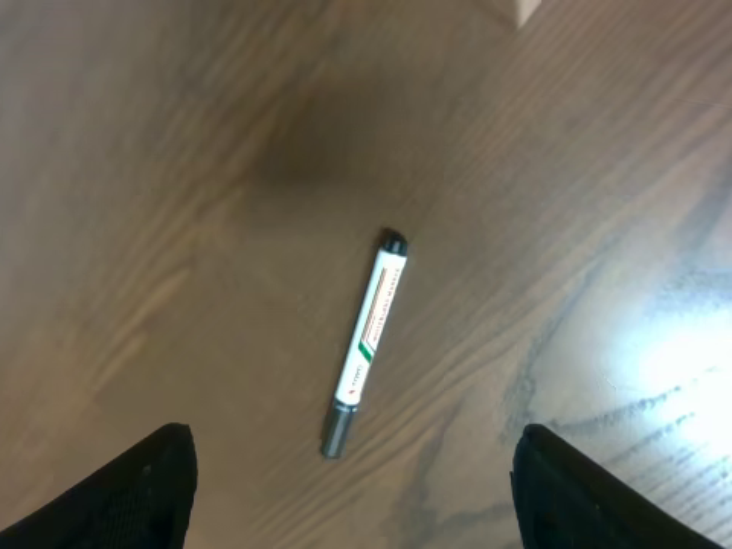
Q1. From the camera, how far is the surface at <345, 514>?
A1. Close to 31.3cm.

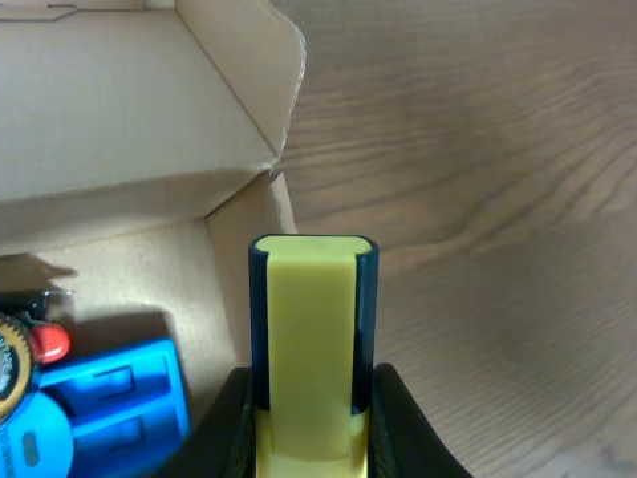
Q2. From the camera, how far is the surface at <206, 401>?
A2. Close to 21.4cm.

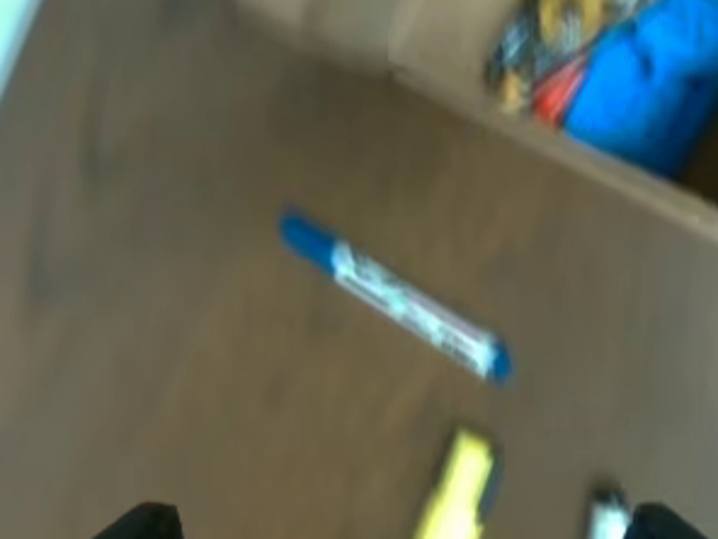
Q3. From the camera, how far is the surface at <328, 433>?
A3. Close to 41.8cm.

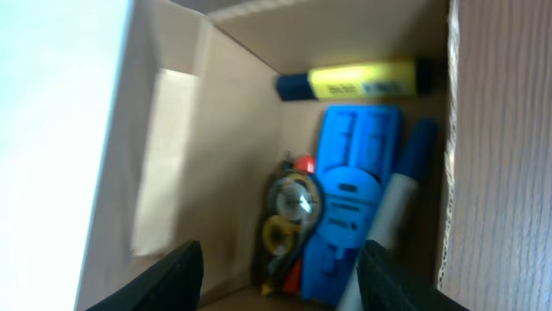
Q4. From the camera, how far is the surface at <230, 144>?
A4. Close to 20.2cm.

